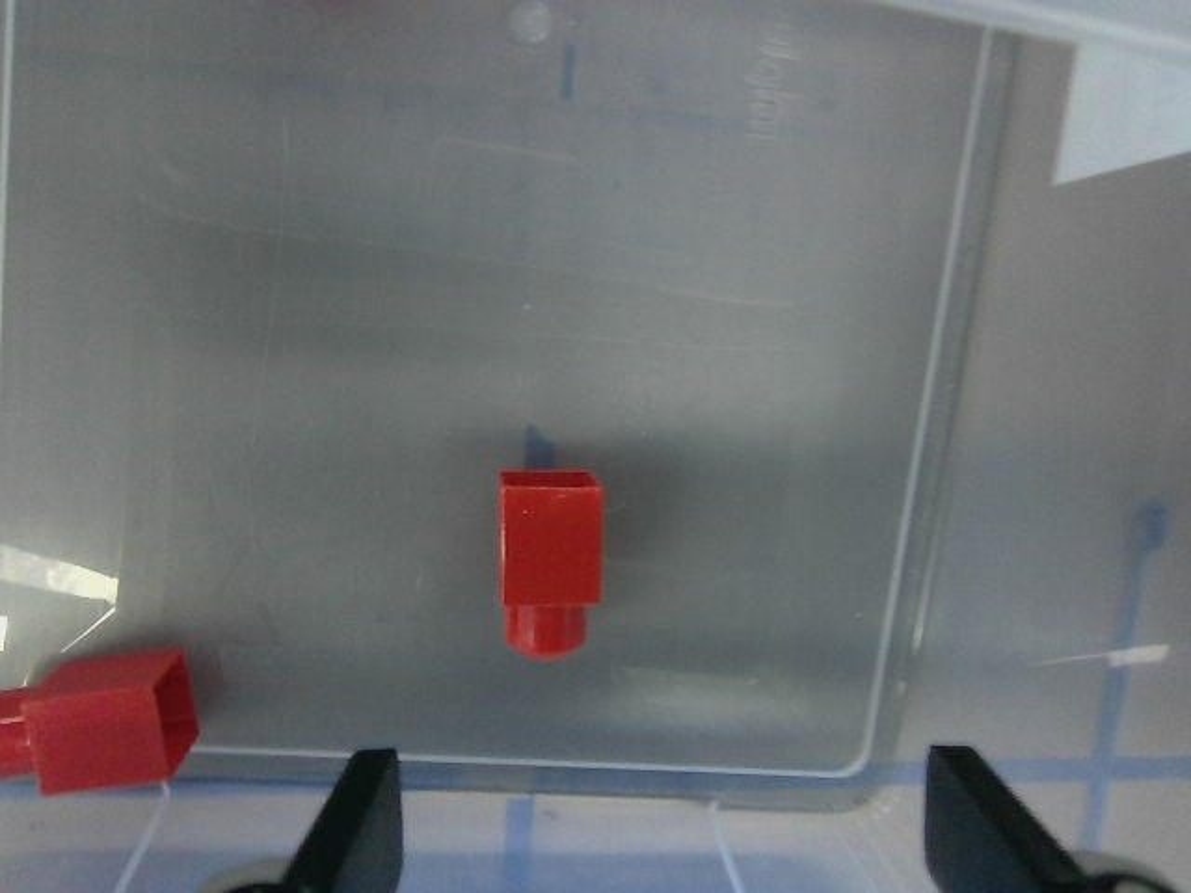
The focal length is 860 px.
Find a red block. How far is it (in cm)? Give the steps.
Position in the image: (553, 586)
Endpoints: (499, 564), (603, 564)
Size in the image = 603 - 499 = 104 px
True size ~ 3.2 cm
Depth = focal length * true size / size in the image = 860 * 3.2 / 104 = 26.5 cm
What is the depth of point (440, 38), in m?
0.270
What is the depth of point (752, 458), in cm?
30.5
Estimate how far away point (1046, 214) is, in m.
0.308
